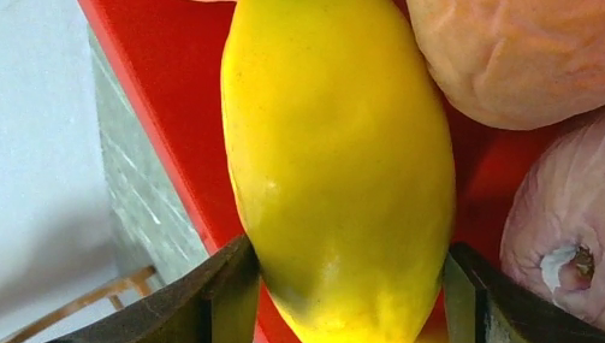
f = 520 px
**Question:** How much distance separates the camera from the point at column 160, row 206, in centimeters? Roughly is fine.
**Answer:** 46 cm from the camera.

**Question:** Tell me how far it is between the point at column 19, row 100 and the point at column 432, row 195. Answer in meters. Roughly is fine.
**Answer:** approx 0.40 m

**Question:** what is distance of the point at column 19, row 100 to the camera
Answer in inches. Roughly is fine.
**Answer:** I'd estimate 17 in.

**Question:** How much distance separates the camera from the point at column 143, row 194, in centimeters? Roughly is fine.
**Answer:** Approximately 49 cm.

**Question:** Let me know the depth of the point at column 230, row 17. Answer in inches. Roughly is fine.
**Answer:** The depth is 7 in.

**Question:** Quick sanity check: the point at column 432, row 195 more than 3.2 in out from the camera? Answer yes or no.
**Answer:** yes

